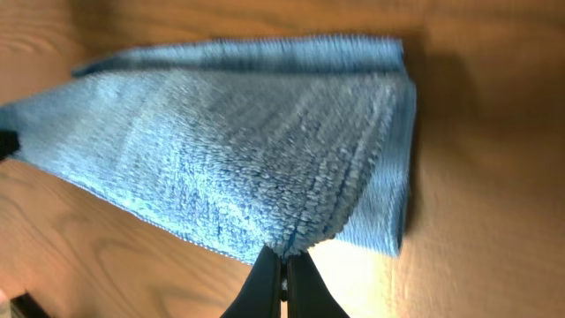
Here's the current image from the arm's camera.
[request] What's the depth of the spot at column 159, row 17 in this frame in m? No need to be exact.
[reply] 0.22 metres.
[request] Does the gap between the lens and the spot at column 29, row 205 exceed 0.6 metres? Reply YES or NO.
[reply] NO.
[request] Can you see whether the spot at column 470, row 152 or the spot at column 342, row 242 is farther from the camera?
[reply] The spot at column 342, row 242.
